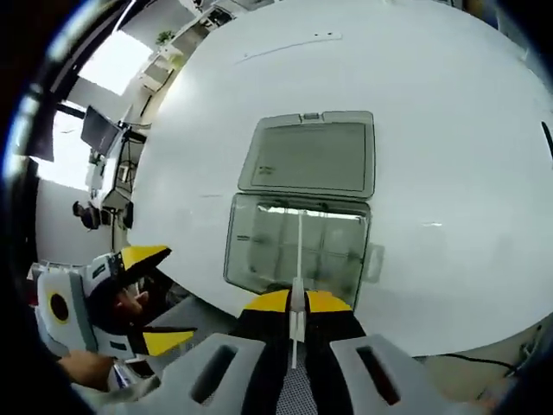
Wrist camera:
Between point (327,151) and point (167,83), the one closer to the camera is point (327,151).
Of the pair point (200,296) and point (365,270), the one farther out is point (200,296).
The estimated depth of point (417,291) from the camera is 16.4 centimetres.
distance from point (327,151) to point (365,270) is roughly 14.3 centimetres
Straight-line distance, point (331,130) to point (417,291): 23.1 centimetres.
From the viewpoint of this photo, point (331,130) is 21.7 centimetres away.
